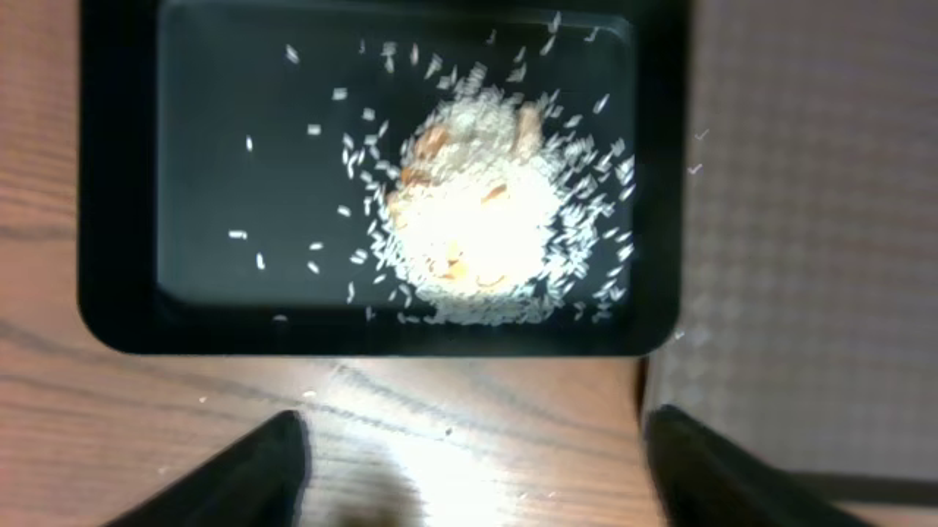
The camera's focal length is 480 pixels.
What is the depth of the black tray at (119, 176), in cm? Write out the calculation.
Physical size ≈ 27.4 cm
Edge pixels: (79, 178), (682, 178)
Size in pixels = 682 - 79 = 603 px
Depth = focal length × physical size / size in pixels = 480 × 27.4 / 603 = 21.8 cm
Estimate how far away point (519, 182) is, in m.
0.249
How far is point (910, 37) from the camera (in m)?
0.277
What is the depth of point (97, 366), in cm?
24.0
